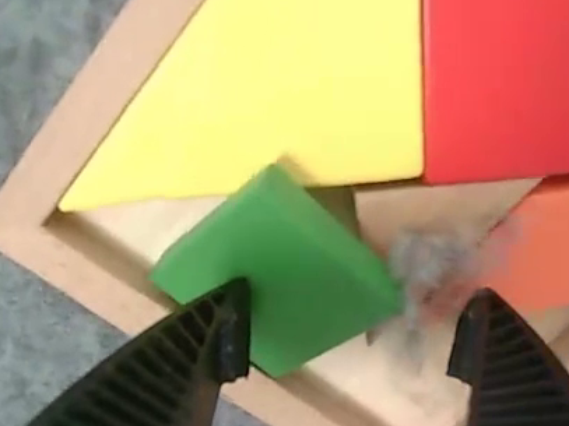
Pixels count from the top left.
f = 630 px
**Question:** For this image, determine the depth of the tray at (27, 232). I need it in cm.
**Answer:** 12.0 cm.

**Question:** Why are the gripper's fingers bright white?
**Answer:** They are not white; they are black.

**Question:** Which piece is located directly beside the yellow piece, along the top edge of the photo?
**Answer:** The red piece.

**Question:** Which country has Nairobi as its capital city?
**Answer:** Nairobi is the capital city of Kenya.

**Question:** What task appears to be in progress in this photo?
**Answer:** A gripper appears to be placing or removing a block in a wooden puzzle tray.

